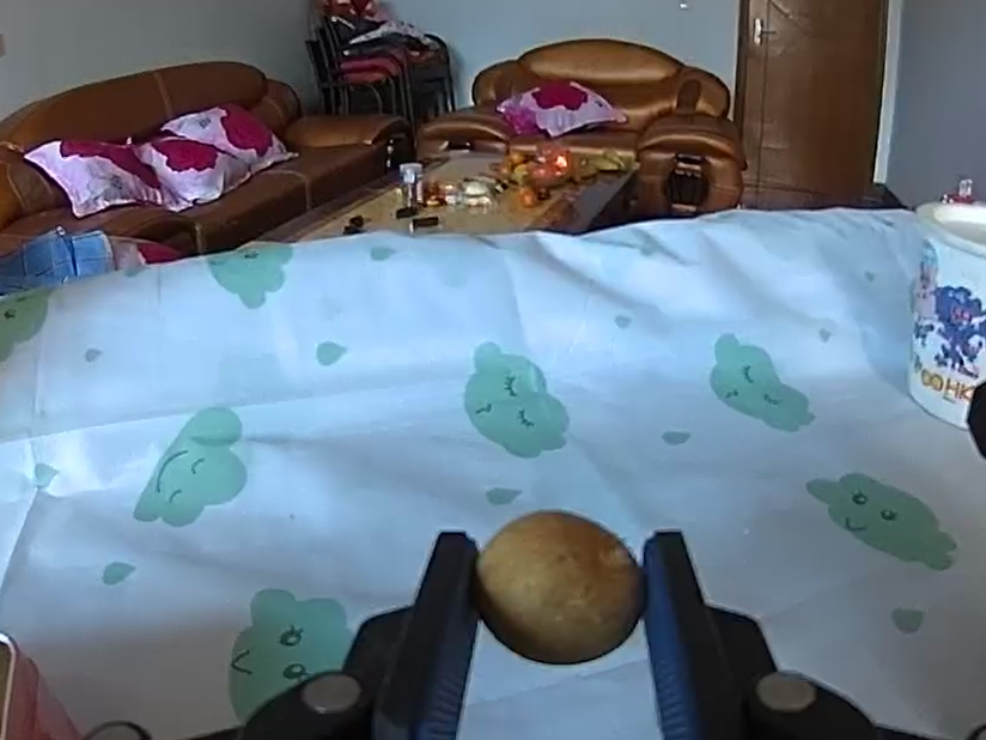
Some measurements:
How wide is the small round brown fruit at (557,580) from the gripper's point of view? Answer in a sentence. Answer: The real width of the small round brown fruit at (557,580) is roughly 2.5 centimetres.
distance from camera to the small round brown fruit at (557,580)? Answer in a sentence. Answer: Measured from the camera, the small round brown fruit at (557,580) is 10.4 centimetres away.
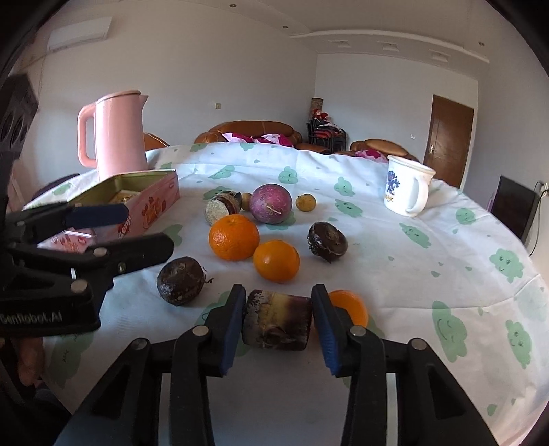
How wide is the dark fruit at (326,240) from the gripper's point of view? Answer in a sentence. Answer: The real width of the dark fruit at (326,240) is roughly 4.1 centimetres.
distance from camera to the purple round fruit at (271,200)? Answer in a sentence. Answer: Measured from the camera, the purple round fruit at (271,200) is 23.7 centimetres away.
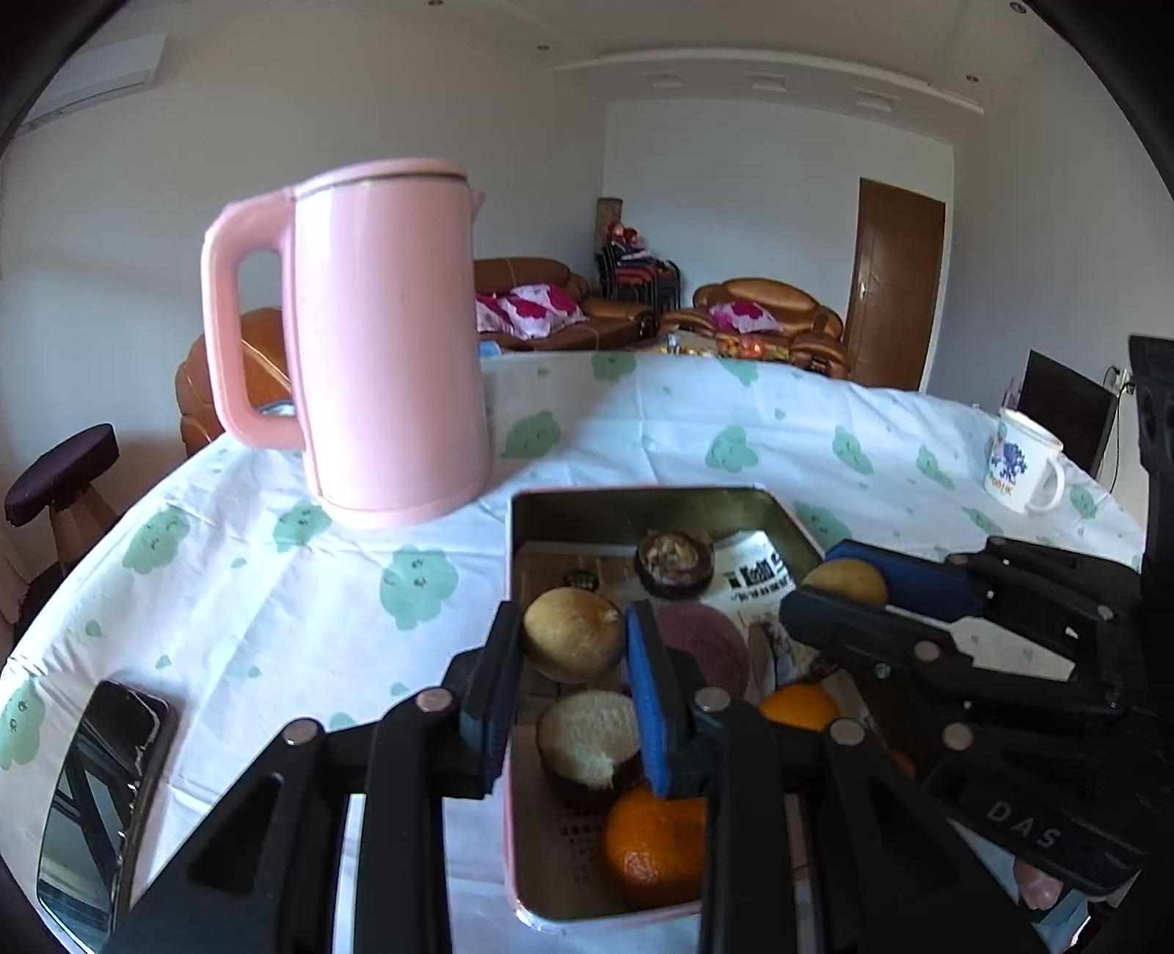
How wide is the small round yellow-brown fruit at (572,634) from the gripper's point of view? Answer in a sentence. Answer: The real width of the small round yellow-brown fruit at (572,634) is roughly 2.5 centimetres.
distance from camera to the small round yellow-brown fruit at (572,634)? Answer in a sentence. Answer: Measured from the camera, the small round yellow-brown fruit at (572,634) is 10.5 centimetres away.
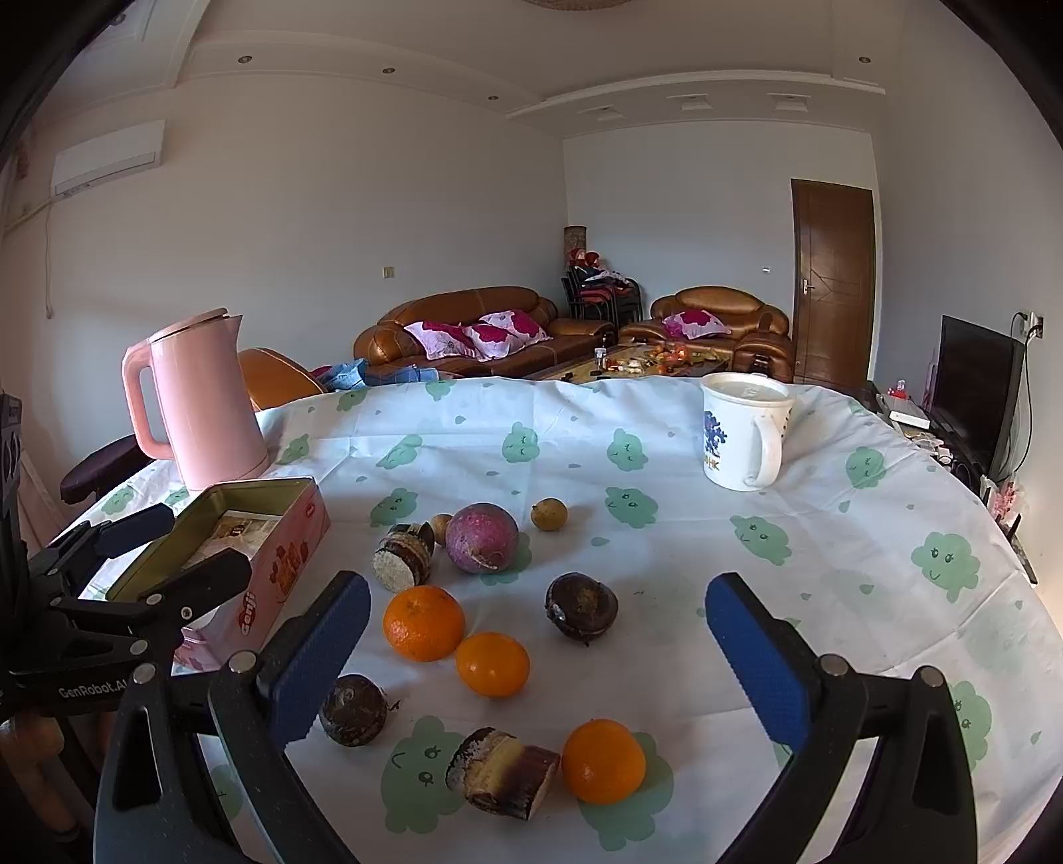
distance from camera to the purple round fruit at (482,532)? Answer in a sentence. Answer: Measured from the camera, the purple round fruit at (482,532) is 26.4 centimetres away.
